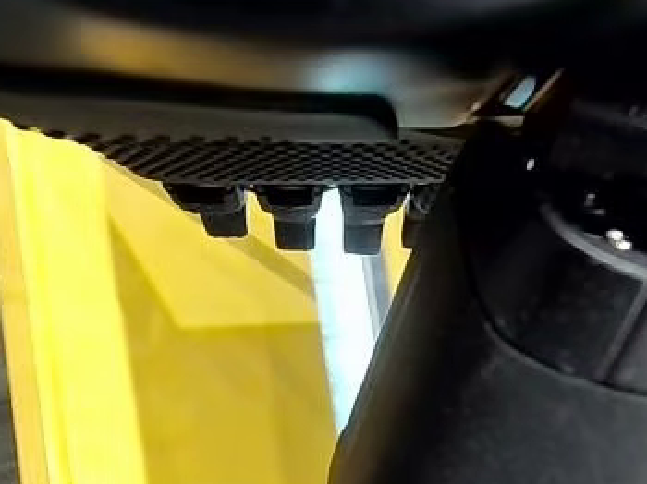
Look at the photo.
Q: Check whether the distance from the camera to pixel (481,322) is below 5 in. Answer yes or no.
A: Yes.
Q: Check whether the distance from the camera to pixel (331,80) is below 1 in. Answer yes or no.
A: No.
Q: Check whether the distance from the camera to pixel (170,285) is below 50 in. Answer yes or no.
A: Yes.
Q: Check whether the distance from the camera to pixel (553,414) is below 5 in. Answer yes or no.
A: Yes.
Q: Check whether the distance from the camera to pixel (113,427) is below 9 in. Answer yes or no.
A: No.
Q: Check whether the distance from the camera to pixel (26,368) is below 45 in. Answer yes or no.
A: Yes.
